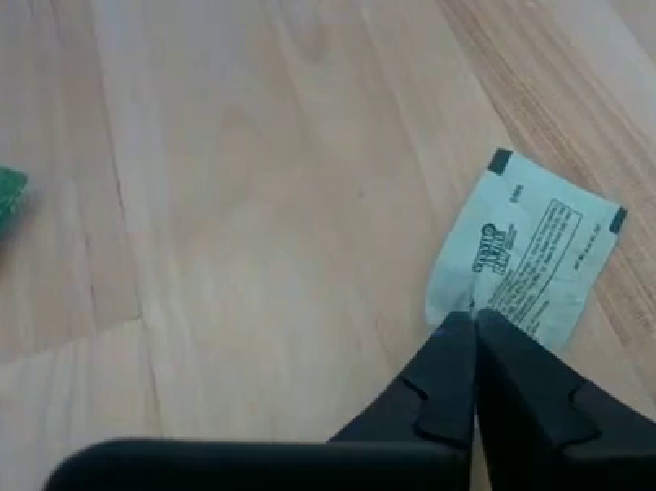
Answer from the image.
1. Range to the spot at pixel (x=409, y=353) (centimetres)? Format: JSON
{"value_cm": 9.8}
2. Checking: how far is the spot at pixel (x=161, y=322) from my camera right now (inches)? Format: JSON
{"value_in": 4.2}
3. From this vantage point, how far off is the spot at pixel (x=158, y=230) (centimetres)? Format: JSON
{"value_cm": 11.5}
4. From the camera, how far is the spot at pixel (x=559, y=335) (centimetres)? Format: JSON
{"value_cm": 9.5}
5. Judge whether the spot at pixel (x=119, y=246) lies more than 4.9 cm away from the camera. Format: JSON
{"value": true}
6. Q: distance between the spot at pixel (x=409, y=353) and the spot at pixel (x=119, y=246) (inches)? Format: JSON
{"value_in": 2.5}
